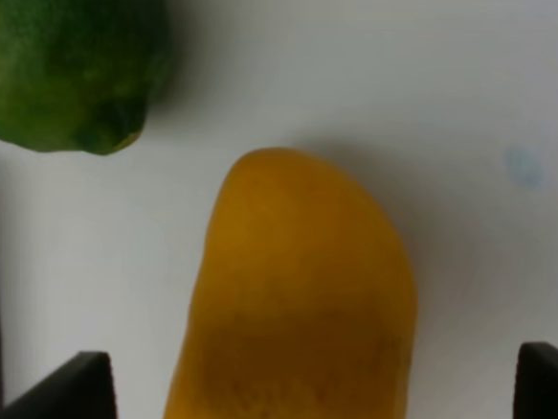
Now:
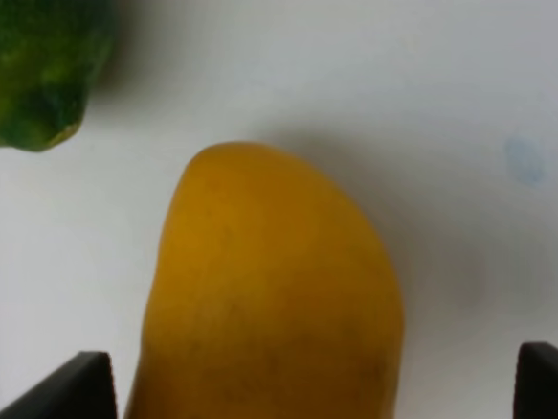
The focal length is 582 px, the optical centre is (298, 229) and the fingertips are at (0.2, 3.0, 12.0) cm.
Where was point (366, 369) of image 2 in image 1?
[383, 341]
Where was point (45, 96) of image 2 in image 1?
[115, 107]
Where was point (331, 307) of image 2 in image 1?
[354, 283]
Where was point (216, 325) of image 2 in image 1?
[256, 300]
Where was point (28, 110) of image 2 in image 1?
[99, 120]
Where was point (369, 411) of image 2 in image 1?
[386, 376]
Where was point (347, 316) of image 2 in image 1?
[368, 292]
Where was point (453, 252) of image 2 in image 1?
[461, 248]
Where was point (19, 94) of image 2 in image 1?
[94, 105]
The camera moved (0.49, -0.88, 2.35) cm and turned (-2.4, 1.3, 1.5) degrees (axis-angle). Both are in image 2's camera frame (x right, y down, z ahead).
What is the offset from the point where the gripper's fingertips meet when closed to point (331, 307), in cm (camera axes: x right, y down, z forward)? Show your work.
In image 1: (354, 283)
Lens distortion: small
Without the rotation = (354, 283) rotated by (2.4, -1.3, -1.5) degrees = (342, 257)
Parallax in y = 257 - 307 = -50 px
Pixels from centre = 257 - 229 = 28 px
Depth = (focal length × move down - pixels from centre × move ahead) / parallax = (582 × (-0.88) - 28 × 2.35) / (-50) = (-512.16 - 65.8) / (-50) = -577.96 / (-50) = 11.6 cm
Right of the camera = (x - centre x) × depth / focal length = (331 - 298) × 11.6 / 582 = 0.7 cm
Down from the camera = (y - centre y) × depth / focal length = (307 - 229) × 11.6 / 582 = 1.6 cm
Offset = (right, down, depth) - fingertips = (0.7, 1.6, 11.6) - (0.2, 3.0, 12.0) = (0.5, -1.4, -0.4) cm
If I closed now, would that point be between the fingertips? maybe
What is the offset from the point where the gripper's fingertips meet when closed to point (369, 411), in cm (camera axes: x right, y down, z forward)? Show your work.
In image 1: (386, 376)
Lens distortion: small
Without the rotation = (386, 376) rotated by (2.4, -1.3, -1.5) degrees = (375, 348)
Parallax in y = 348 - 411 = -63 px
Pixels from centre = 348 - 229 = 119 px
Depth = (focal length × move down - pixels from centre × move ahead) / parallax = (582 × (-0.88) - 119 × 2.35) / (-63) = (-512.16 - 279.65) / (-63) = -791.81 / (-63) = 12.6 cm
Right of the camera = (x - centre x) × depth / focal length = (369 - 298) × 12.6 / 582 = 1.5 cm
Down from the camera = (y - centre y) × depth / focal length = (411 - 229) × 12.6 / 582 = 3.9 cm
Offset = (right, down, depth) - fingertips = (1.5, 3.9, 12.6) - (0.2, 3.0, 12.0) = (1.3, 0.9, 0.6) cm
If I closed now, would that point be between the fingertips? maybe
